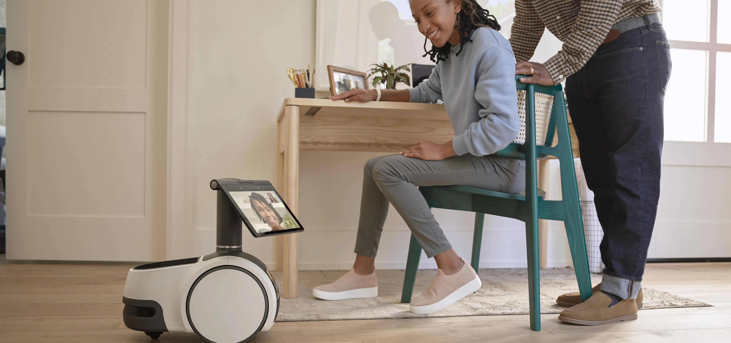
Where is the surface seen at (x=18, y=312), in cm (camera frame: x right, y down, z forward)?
(-97, 39, 136)

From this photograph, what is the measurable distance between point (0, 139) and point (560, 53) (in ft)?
9.95

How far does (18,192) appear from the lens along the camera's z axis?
7.19ft

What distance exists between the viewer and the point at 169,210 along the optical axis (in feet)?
7.04

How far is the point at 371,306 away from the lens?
149 cm

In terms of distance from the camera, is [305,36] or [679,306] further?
[305,36]

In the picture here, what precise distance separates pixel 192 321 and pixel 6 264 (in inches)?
63.0

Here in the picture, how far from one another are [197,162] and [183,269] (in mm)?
1169

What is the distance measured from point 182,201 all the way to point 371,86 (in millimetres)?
988

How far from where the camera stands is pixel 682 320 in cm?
139

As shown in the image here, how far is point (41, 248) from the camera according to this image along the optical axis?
2.19 m

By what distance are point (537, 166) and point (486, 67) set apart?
116 centimetres

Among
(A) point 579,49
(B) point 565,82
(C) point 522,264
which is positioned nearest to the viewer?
(A) point 579,49

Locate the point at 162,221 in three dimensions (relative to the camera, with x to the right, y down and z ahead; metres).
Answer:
(-0.93, 0.23, 2.23)

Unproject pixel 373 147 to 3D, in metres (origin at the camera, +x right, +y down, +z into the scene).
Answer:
(0.03, -0.10, 2.08)

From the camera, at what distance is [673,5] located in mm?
2549

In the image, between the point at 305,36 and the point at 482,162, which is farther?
the point at 305,36

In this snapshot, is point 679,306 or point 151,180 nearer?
point 679,306

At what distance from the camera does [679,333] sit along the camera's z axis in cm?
127

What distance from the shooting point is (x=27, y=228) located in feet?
7.20

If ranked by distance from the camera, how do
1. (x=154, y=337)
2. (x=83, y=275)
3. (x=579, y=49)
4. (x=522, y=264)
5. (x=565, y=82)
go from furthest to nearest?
(x=522, y=264)
(x=83, y=275)
(x=565, y=82)
(x=579, y=49)
(x=154, y=337)

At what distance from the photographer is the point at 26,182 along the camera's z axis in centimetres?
220

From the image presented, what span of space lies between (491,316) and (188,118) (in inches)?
58.7
